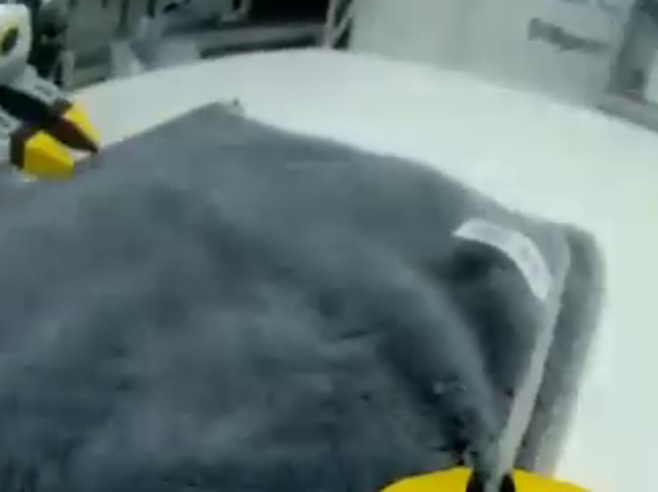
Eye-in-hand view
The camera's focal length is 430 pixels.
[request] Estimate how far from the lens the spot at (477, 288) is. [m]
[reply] 0.190 metres
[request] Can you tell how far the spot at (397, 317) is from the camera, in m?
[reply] 0.178 metres
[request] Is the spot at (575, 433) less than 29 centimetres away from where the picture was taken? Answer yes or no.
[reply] yes
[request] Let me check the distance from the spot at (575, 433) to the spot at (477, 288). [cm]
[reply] 8.2 centimetres
